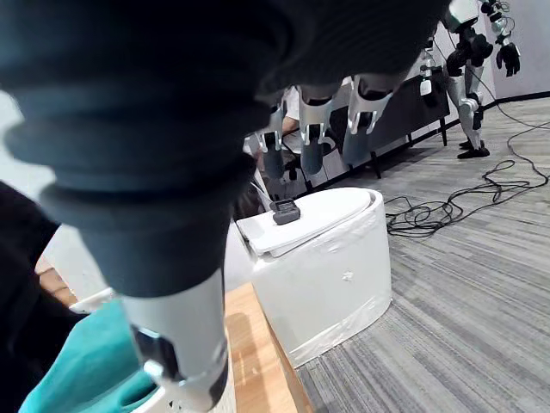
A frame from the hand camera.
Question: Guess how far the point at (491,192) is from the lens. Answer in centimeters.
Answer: 147.9 cm or so.

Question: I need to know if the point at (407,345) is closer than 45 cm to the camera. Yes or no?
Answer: No.

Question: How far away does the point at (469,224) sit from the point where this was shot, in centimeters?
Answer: Maybe 128.4 cm.

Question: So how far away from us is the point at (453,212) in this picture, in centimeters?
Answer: The depth is 141.9 cm.

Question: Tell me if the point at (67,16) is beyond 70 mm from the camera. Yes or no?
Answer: No.

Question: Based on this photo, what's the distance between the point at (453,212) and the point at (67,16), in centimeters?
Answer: It's about 166.3 cm.

